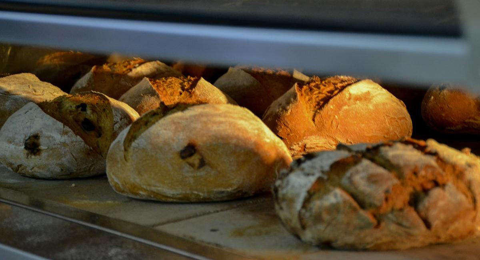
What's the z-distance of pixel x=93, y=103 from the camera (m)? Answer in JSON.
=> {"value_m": 1.166}
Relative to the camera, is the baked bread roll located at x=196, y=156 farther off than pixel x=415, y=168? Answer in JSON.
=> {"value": true}
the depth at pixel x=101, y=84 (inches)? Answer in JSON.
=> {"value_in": 56.6}
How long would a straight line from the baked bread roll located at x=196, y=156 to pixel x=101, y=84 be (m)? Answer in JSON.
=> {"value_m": 0.486}
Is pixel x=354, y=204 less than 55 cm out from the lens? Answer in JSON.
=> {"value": false}
